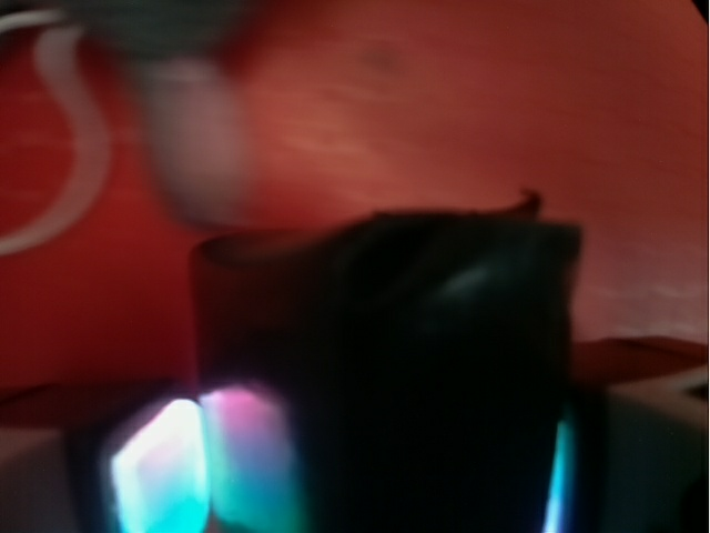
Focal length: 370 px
### Tell me the distance from the viewpoint to the spot at (658,203).
80 millimetres

### How far is the spot at (677,245) from me, looking through this camera?
82 millimetres

### Need depth of the spot at (683,298) from the camera.
85 millimetres

### depth of the spot at (688,312)
86 millimetres

### What is the direct line distance between the spot at (640,192) and the spot at (675,249)?
18 millimetres

